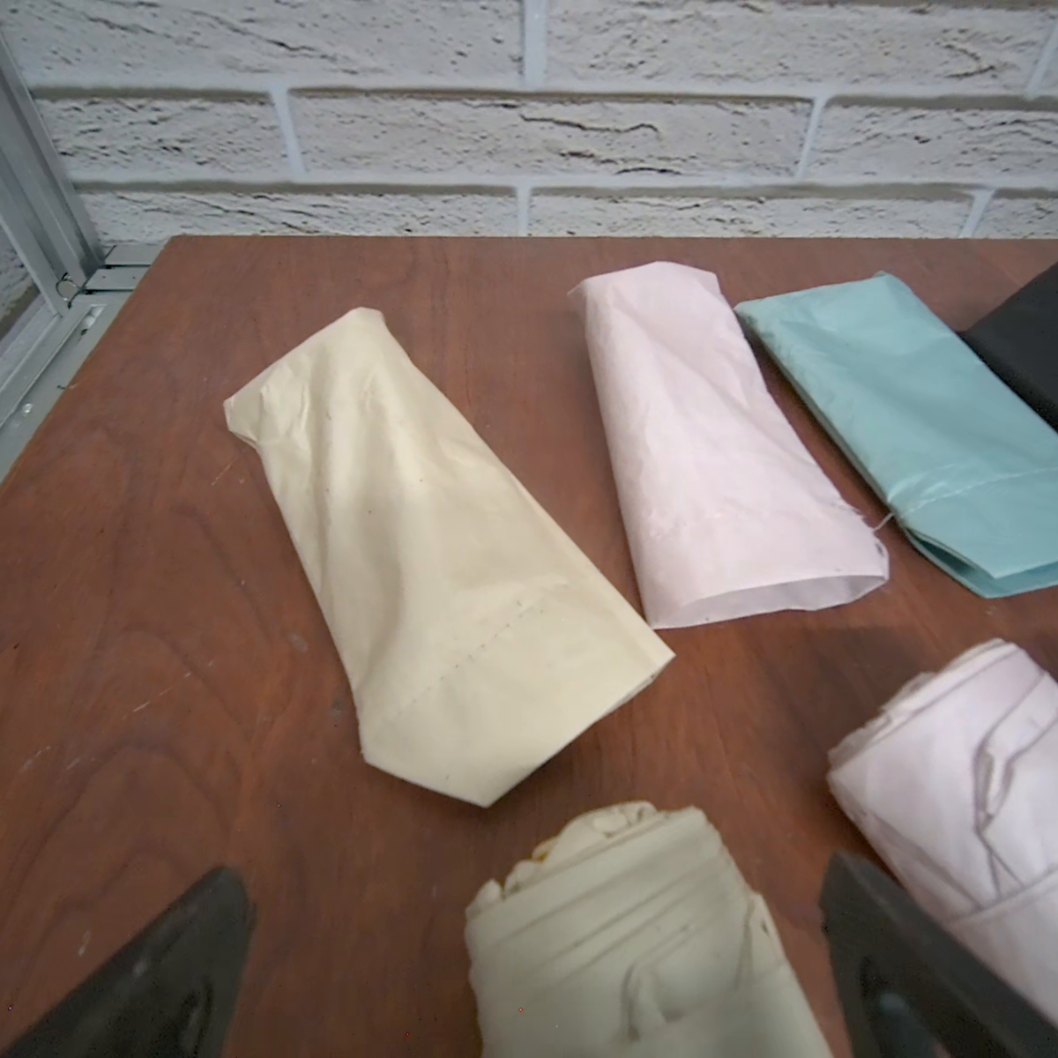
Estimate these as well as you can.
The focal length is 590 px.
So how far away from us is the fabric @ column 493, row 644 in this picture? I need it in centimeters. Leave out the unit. 16.7
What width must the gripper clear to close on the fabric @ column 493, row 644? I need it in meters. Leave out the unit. 0.074
